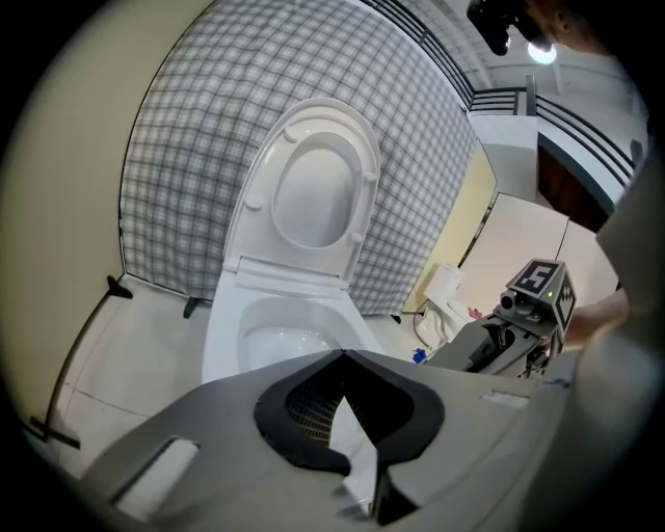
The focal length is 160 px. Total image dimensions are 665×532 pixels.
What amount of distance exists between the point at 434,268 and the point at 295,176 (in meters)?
1.333

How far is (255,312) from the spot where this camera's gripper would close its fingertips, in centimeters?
29.1

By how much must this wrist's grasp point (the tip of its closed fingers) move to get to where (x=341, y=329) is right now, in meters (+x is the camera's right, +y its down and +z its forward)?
(0.010, 0.112, 0.289)

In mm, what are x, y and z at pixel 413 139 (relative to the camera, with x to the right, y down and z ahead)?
(412, -671, 636)

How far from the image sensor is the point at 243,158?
1.514ft

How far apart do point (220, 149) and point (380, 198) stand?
736 mm

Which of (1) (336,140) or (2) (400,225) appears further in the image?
(2) (400,225)

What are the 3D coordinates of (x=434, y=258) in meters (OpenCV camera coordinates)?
(0.838, -0.078, 1.179)

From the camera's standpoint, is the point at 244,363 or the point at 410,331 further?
the point at 410,331

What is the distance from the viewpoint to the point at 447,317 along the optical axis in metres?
1.074

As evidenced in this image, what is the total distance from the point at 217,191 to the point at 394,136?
0.821m

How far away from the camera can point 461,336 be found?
0.463 feet

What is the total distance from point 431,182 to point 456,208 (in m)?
0.427

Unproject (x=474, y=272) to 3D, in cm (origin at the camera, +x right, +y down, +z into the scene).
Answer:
(152.1, 5.6, 137.4)

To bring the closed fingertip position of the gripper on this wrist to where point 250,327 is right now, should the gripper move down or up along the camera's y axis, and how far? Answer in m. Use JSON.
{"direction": "down", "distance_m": 0.091}

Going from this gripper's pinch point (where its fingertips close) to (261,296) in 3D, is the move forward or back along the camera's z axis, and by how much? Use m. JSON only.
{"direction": "forward", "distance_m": 0.231}

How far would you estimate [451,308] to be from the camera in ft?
3.319

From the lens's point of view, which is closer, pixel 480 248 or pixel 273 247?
pixel 273 247

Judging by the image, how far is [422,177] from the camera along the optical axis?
2.514 feet

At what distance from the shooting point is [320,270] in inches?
18.54

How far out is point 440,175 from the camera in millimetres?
803

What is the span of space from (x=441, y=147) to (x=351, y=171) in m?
0.789

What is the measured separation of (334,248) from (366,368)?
39.7 cm

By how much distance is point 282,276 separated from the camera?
0.398 m

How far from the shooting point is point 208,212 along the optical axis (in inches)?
20.01

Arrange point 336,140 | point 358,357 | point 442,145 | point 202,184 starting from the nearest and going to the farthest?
point 358,357
point 336,140
point 202,184
point 442,145

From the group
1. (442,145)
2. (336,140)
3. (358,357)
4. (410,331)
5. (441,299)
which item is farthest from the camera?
(410,331)
